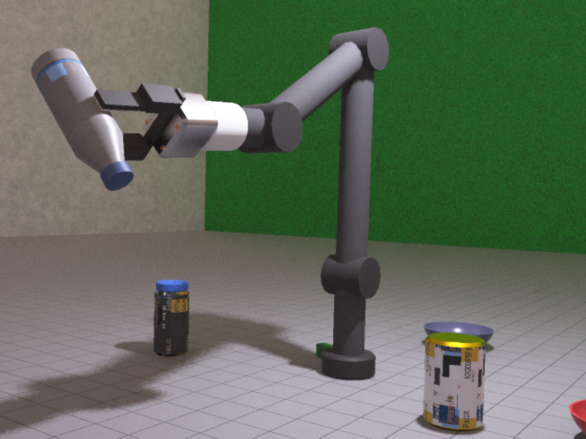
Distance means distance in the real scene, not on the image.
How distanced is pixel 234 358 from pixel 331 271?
9.87 inches

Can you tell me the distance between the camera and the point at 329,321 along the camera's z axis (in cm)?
154.4

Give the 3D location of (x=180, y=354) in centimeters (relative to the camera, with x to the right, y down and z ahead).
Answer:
(-19.9, 24.1, 116.3)

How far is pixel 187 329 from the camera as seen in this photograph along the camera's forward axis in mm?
1170

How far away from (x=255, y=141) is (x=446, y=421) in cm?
42.5

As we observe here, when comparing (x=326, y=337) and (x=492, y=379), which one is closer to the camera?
(x=492, y=379)

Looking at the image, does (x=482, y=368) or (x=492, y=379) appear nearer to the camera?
(x=482, y=368)

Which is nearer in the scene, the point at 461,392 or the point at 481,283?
the point at 461,392

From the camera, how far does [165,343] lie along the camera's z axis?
45.20 inches

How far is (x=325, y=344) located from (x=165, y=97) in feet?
2.069

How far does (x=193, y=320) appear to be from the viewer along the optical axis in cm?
151.1

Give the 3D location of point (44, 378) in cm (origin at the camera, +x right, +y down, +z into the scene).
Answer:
(-37.9, 24.3, 99.0)

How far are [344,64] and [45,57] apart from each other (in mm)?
473

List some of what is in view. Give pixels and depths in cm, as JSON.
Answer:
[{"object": "bottle", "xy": [82, 116], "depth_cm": 64.4}, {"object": "jar", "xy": [171, 318], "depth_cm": 114.7}, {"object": "can", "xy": [454, 381], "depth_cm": 81.9}]

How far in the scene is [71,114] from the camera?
2.122 feet

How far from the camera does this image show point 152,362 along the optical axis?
110.8 centimetres

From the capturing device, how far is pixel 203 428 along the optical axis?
0.798 m

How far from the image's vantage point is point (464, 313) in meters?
1.732
